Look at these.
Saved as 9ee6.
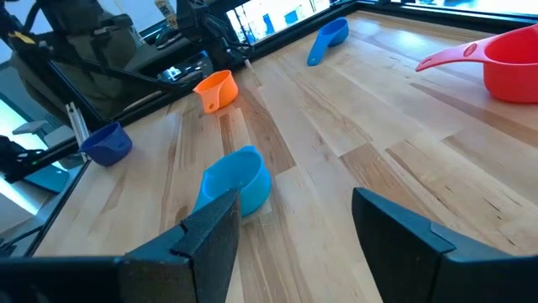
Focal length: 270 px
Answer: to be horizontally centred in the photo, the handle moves left.
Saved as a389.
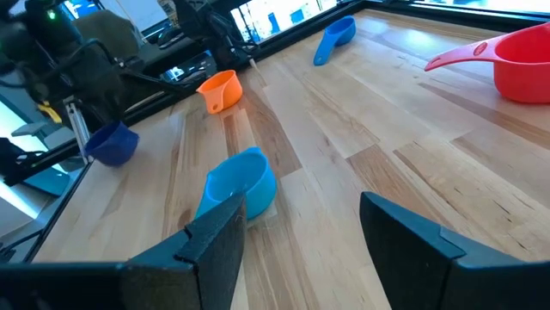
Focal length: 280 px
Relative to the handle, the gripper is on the left.
